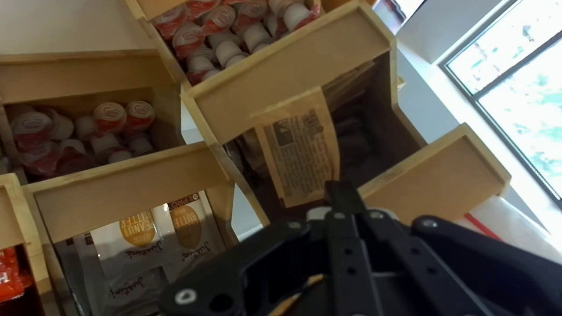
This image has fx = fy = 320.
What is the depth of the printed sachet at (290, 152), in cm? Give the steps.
Physical size ≈ 4.2 cm
Endpoints: (265, 162), (336, 136)
Apparent size = sqrt((336 - 265)^2 + (162 - 136)^2) = 76 px
Depth = focal length * physical size / apparent size = 320 * 4.2 / 76 = 17.7 cm
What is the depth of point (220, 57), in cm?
36.6
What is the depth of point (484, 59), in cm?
229.9
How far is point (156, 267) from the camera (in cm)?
33.3
